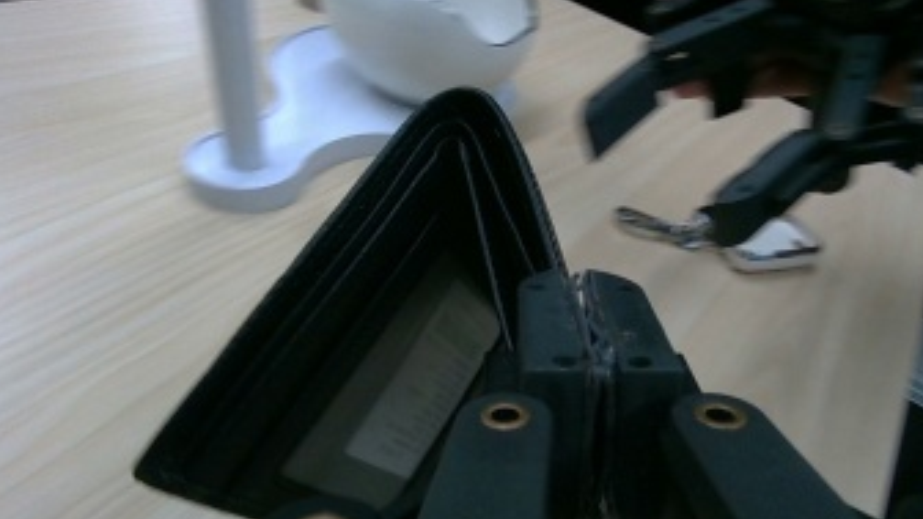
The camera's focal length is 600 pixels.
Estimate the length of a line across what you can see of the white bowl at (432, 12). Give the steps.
Physical span ≈ 12.8 cm
Edge pixels: (331, 26), (534, 26)
Span in the image = 534 - 331 = 203 px
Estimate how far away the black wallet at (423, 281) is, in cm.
12.7
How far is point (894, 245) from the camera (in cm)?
44.4
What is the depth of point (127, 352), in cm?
23.1
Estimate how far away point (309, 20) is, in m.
0.490
